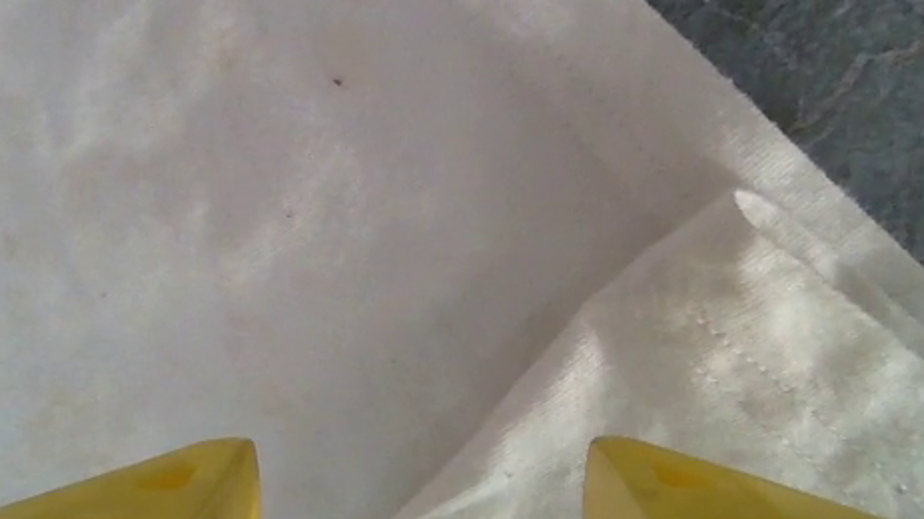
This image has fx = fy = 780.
Projected onto the approach axis, the distance from the fingertips to the white cloth at (208, 110) comes to fifty-nine millimetres.
For the fingers to line up with the white cloth at (208, 110), the hand should shift thirty-seven millimetres to the left.
